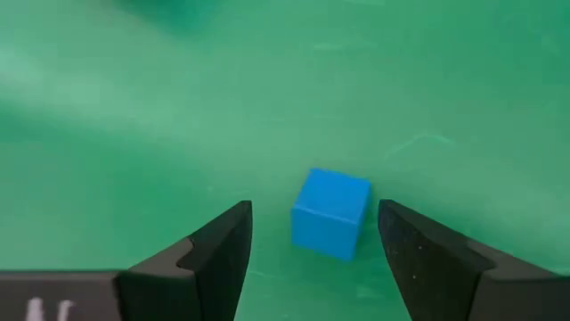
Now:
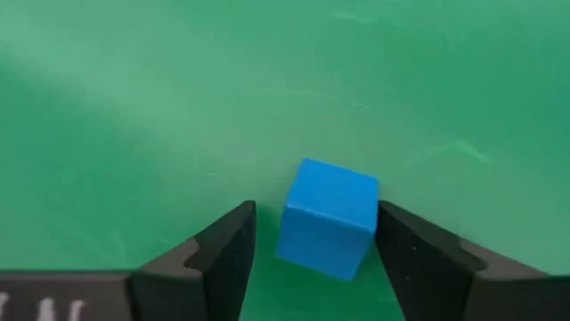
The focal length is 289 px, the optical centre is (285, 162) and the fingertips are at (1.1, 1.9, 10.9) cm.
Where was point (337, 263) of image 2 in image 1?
[337, 247]
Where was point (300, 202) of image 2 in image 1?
[305, 204]
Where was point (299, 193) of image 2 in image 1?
[305, 196]
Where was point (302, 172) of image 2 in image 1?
[309, 180]
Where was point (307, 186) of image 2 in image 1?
[312, 191]
